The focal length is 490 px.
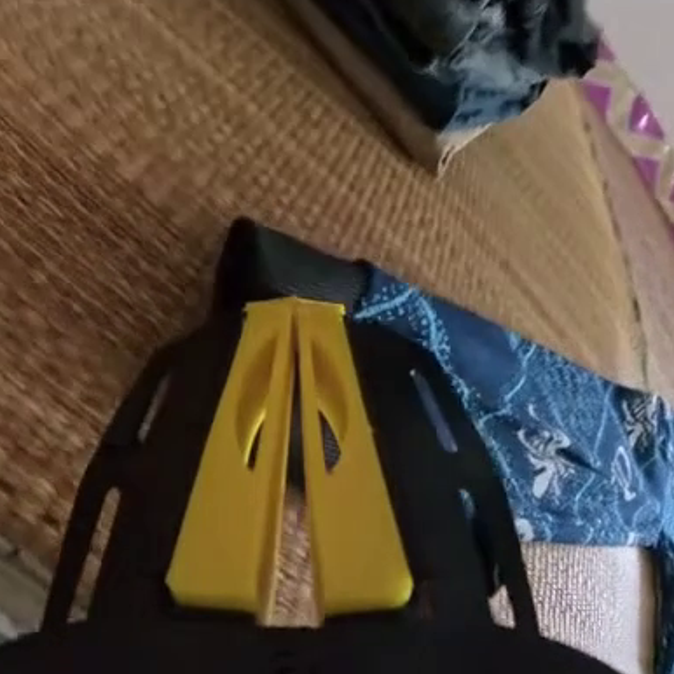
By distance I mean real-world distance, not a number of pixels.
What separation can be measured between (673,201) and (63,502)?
309.1 cm

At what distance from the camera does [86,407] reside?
0.697ft

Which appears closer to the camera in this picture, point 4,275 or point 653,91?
point 4,275

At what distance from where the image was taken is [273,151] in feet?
1.248

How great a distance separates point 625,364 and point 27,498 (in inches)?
36.41

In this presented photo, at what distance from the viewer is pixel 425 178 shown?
1.743 feet

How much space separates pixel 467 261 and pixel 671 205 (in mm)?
2650

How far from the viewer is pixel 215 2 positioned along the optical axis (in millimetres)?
409

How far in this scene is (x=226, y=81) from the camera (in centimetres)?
37.5

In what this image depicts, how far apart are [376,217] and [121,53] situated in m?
0.259

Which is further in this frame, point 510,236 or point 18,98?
point 510,236

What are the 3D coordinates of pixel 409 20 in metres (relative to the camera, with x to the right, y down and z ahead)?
(0.072, -0.292, 0.397)

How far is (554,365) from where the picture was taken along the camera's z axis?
55.5cm

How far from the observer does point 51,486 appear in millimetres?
188

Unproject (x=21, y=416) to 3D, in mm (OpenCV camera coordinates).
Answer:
(-138, 37, 189)

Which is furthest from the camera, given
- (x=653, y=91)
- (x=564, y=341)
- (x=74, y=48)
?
(x=653, y=91)

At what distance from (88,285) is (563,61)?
737mm

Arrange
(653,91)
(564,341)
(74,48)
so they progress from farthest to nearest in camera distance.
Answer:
(653,91) → (564,341) → (74,48)

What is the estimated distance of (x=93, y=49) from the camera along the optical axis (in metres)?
0.288

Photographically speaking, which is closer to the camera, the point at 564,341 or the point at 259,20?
the point at 259,20

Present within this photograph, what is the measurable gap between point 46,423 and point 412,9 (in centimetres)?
43.6

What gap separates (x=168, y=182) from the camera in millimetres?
296

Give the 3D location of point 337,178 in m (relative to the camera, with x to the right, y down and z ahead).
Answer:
(0.002, -0.140, 0.425)
